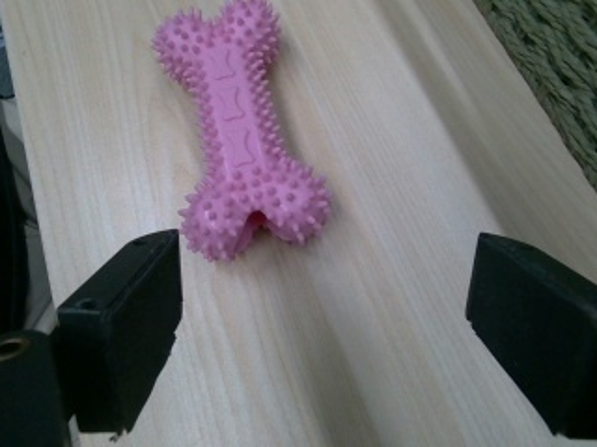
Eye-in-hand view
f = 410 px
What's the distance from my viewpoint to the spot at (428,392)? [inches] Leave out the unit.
5.9
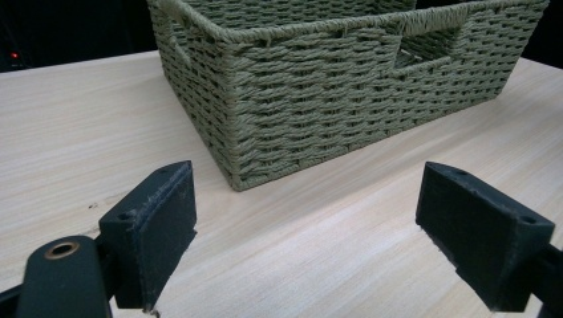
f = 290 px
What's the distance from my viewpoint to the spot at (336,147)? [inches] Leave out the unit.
10.5
